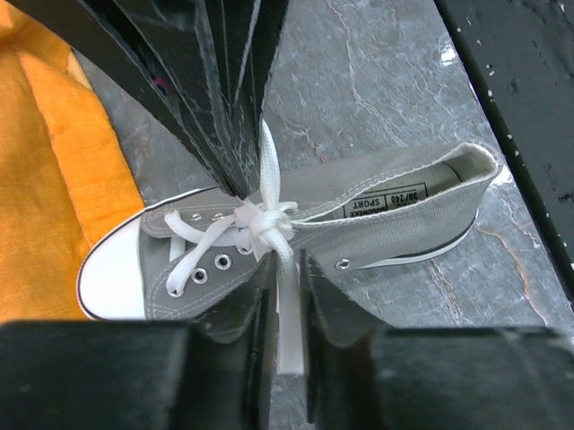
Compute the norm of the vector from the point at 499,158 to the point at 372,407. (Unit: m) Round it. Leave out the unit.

0.23

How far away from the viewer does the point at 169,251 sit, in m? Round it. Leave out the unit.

0.21

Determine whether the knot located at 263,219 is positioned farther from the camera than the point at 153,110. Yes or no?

yes

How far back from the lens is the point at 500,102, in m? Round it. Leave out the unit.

0.23

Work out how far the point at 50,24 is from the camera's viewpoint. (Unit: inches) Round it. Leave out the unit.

3

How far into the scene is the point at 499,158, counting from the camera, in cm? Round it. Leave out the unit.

22

